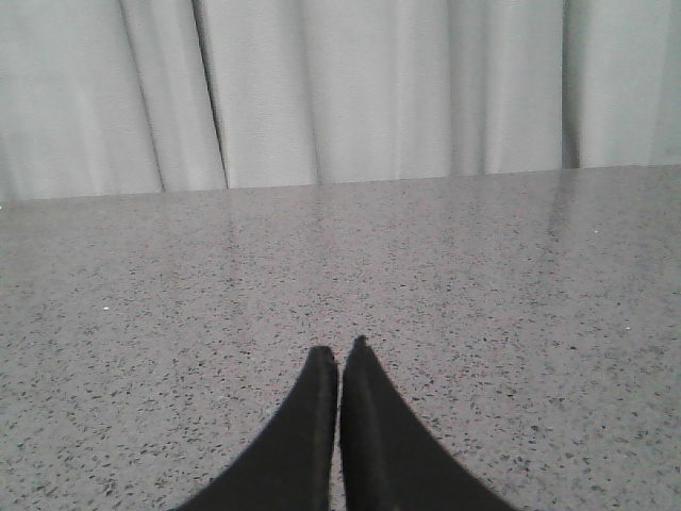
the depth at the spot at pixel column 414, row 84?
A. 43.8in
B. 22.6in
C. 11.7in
B

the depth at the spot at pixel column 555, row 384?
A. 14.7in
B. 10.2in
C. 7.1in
B

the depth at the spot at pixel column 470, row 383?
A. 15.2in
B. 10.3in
B

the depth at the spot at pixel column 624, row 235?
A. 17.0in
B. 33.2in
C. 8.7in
A

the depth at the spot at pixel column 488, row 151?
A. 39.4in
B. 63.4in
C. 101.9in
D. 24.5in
D

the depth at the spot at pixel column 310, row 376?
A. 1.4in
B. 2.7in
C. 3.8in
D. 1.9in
C

